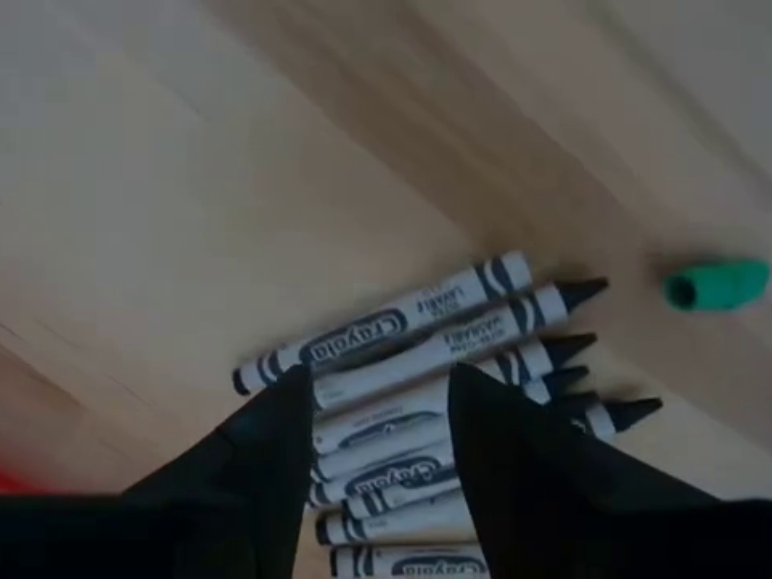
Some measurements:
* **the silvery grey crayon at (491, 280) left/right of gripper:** right
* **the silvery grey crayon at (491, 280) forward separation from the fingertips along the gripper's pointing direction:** 2.3 cm
